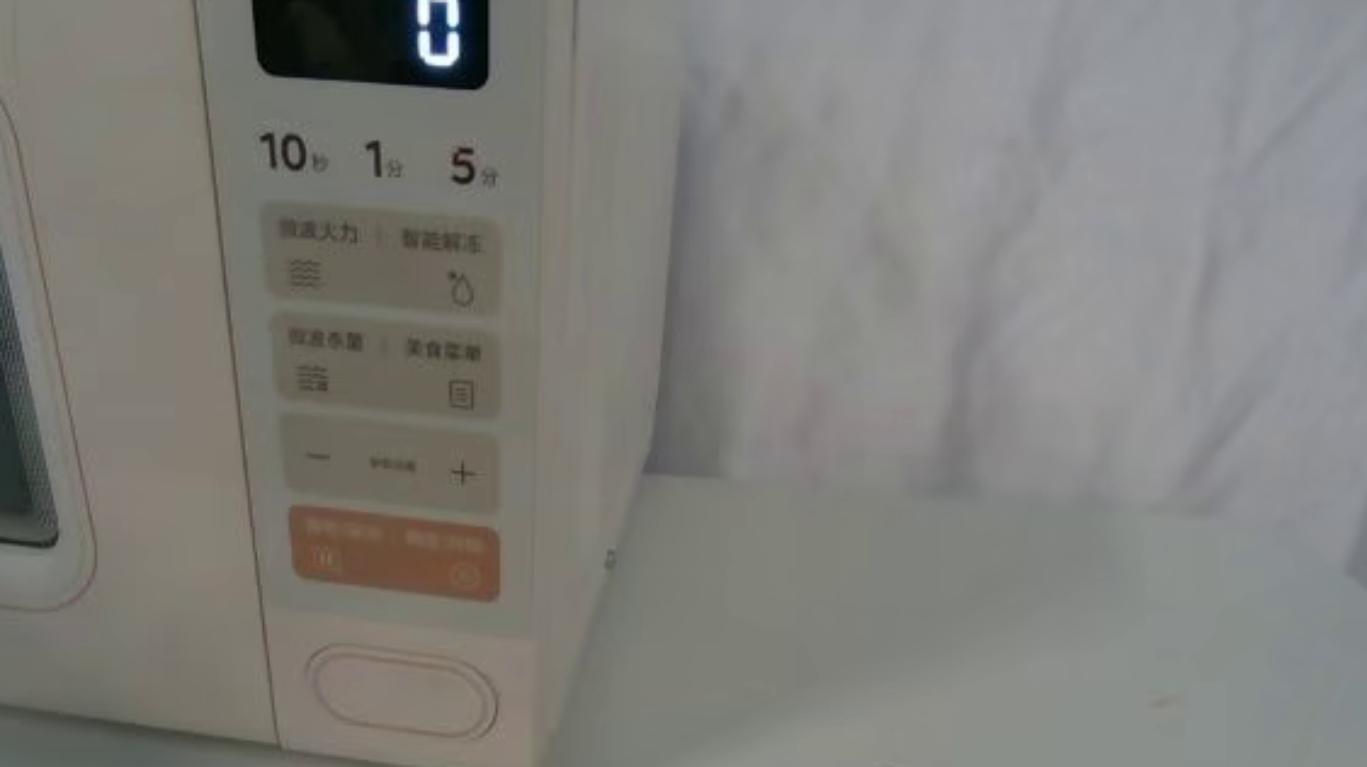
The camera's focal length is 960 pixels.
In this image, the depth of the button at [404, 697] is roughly 28 cm.
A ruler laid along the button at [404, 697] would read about 6 cm.
